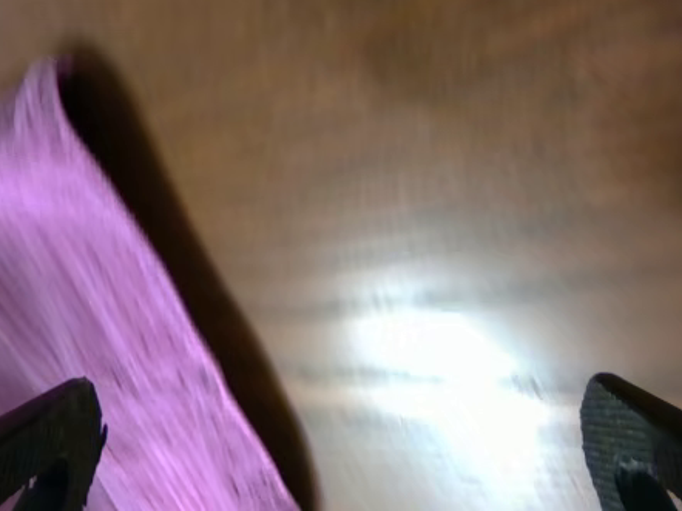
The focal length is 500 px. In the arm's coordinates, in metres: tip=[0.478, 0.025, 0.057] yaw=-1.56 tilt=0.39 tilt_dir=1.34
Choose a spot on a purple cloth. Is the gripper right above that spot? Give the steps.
Purple cloth: pixel (8, 289)
Going straight down, the gripper lands at: (414, 279)
Gap right in the picture ≈ -0.199 m
Gap up in the picture ≈ -0.044 m
Picture right, in the arm's axes = (cos(yaw), sin(yaw)) = (cos(-1.56), sin(-1.56)) = (0.011, -1.000)
Picture up, in the arm's axes = (-sin(yaw), cos(yaw)) = (1.000, 0.011)
Move = gap right × picture right + gap up × picture up = -0.199 × (0.011, -1.000) + (-0.044) × (1.000, 0.011) = (-0.046, 0.199) m
New position = tip + move = (0.478, 0.025) + (-0.046, 0.199) = (0.432, 0.224) m
Distance to move = √((-0.046)² + 0.199²) = 0.204 m
Lined up (within 0.02 m)? 0.204 ≥ 0.02, so no
